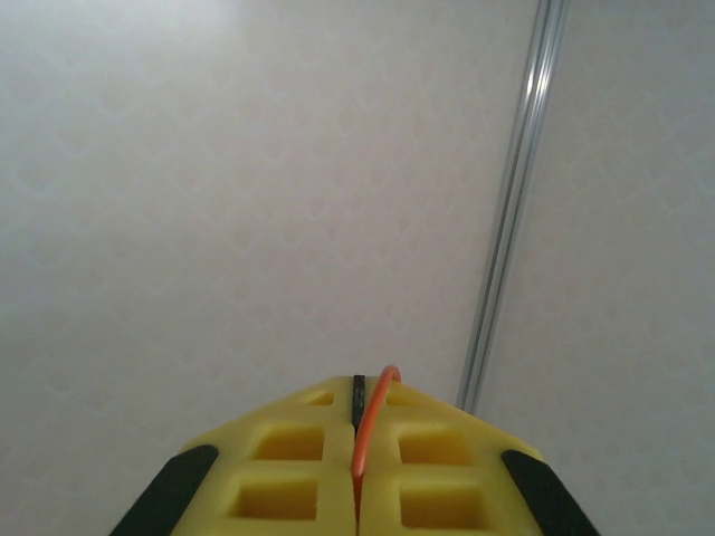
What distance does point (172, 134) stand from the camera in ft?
1.396

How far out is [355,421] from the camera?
74 millimetres

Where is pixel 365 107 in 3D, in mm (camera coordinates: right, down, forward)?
(13, -200, 546)

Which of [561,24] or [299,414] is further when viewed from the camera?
[561,24]

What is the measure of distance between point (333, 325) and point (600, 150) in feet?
1.606

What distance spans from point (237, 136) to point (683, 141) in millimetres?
579

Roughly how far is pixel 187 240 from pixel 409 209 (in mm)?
326

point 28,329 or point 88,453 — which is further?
point 88,453

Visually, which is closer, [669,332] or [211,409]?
[211,409]

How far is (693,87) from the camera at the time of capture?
56.3 centimetres

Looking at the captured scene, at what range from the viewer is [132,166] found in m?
0.415

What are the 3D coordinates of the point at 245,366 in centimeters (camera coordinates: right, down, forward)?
(-14.6, 13.2, 57.7)

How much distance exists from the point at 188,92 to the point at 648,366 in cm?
71.6

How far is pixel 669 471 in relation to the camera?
638mm

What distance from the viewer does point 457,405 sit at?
937 mm

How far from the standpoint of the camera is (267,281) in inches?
21.66

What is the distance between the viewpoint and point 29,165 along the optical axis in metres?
0.370
